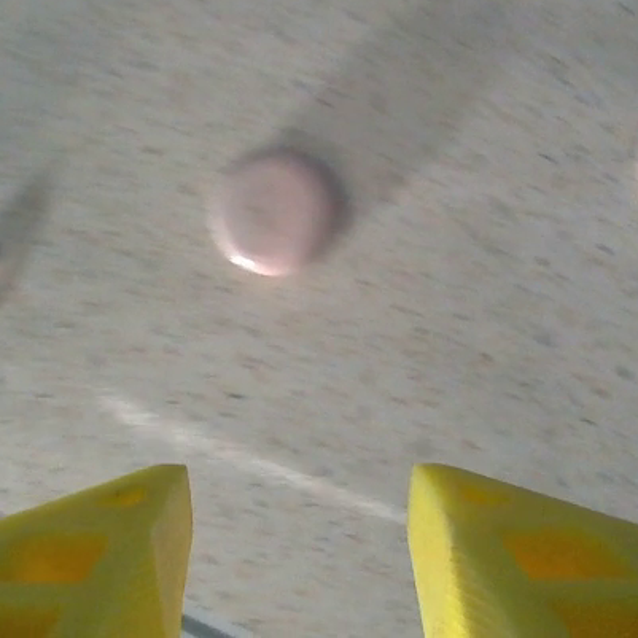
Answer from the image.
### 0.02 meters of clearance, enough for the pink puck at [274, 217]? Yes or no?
no

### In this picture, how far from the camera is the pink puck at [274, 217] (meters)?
approximately 0.232 meters

